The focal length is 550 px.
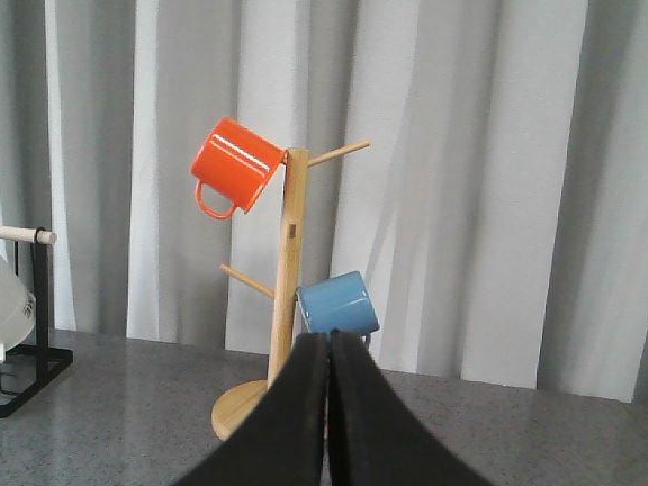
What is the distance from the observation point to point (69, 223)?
74.0cm

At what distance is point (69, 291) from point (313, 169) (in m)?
0.38

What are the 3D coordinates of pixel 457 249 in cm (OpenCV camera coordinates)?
(16.7, 0.8, 69.4)

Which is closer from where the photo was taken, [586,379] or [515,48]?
[515,48]

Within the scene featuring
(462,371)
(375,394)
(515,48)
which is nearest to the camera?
(375,394)

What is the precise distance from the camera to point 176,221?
723 mm

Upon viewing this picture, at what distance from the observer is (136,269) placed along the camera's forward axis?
739mm

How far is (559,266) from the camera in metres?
0.69

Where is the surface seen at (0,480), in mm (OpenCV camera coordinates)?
(-275, 202, 477)

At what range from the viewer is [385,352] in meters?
0.73

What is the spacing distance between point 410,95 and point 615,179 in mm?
254

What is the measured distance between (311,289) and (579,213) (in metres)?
0.34

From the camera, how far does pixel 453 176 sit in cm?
66.7

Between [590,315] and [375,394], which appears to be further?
[590,315]

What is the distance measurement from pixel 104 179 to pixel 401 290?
0.42 metres

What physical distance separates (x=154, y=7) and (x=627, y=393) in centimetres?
75.2

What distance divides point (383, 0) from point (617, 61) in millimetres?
267

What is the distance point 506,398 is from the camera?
686mm

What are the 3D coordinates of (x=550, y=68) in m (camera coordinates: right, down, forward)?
(0.248, -0.191, 0.608)

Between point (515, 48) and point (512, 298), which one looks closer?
point (515, 48)

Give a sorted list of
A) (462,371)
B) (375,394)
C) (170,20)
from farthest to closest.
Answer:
(462,371) > (170,20) > (375,394)

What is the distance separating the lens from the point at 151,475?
50.0cm

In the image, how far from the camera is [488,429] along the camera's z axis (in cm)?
61.7
